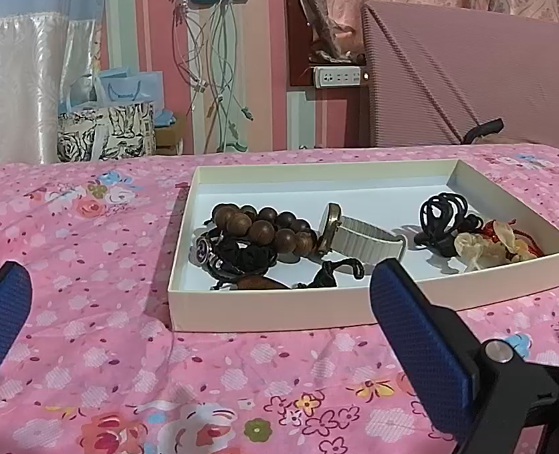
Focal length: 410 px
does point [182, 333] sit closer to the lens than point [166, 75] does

yes

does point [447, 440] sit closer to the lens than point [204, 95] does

yes

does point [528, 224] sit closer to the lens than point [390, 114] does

yes

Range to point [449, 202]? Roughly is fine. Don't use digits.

thirty-five centimetres

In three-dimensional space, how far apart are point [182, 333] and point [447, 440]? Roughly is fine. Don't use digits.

eighteen centimetres

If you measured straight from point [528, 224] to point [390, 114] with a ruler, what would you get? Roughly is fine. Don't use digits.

eighty-six centimetres

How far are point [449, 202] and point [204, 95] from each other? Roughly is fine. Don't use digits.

ninety-eight centimetres

